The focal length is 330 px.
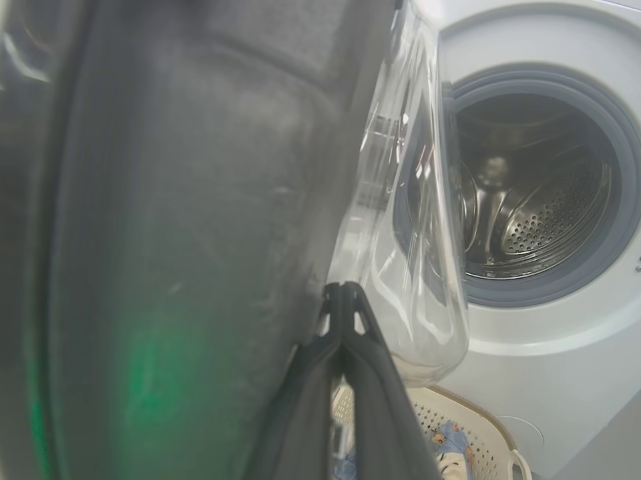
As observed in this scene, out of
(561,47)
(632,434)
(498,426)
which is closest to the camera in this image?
(561,47)

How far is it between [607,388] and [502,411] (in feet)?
0.547

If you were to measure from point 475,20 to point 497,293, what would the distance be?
382 millimetres

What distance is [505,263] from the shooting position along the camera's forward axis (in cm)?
52.9

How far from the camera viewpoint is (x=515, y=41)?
0.381 m

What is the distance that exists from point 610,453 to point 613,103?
2.271 feet

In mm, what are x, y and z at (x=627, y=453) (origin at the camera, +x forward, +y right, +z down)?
(581, 643, 449)

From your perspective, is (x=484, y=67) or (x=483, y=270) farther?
(x=483, y=270)

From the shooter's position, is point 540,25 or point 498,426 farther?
point 498,426

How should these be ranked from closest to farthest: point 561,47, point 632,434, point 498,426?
point 561,47, point 498,426, point 632,434

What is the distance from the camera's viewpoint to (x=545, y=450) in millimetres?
512

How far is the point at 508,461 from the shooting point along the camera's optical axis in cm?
45.2

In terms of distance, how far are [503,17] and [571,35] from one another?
0.266ft

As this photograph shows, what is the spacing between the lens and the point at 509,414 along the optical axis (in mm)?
523

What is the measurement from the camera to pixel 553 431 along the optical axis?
49.1 centimetres

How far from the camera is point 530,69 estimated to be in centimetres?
38.4

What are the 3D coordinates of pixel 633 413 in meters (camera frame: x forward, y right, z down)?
(0.667, 0.745, 0.415)

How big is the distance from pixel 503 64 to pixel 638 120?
176 millimetres

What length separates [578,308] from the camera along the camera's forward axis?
432 millimetres

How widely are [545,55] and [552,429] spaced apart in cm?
57.0

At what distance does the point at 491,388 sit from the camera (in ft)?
1.702

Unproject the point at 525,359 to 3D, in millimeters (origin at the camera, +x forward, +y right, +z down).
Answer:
(478, 325, 191)
